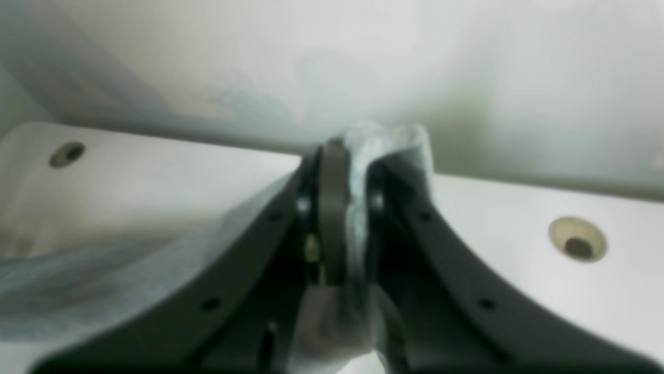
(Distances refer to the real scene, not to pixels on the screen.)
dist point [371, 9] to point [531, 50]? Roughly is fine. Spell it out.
Two hundred sixteen millimetres.
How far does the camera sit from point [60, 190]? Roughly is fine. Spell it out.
Six hundred fifty-three millimetres.
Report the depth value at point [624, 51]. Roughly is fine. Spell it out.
Three hundred eighty-two millimetres.
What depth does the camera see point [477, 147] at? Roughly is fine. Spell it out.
Five hundred fifty-one millimetres.
